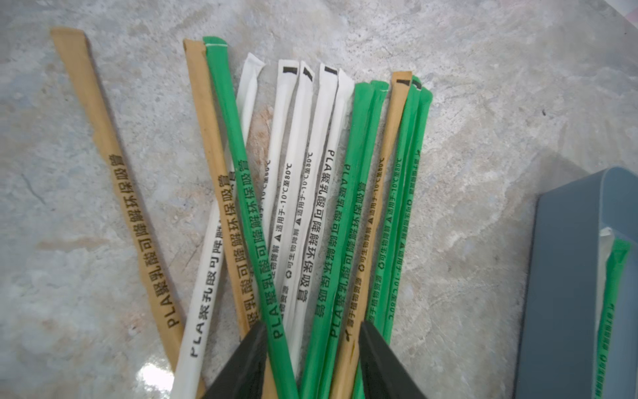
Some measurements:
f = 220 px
[INFO] fingertip move to the white printed straw seen at 346,85 (cm; count right and down and forward as positive): [+2.3, -8.5, +12.2]
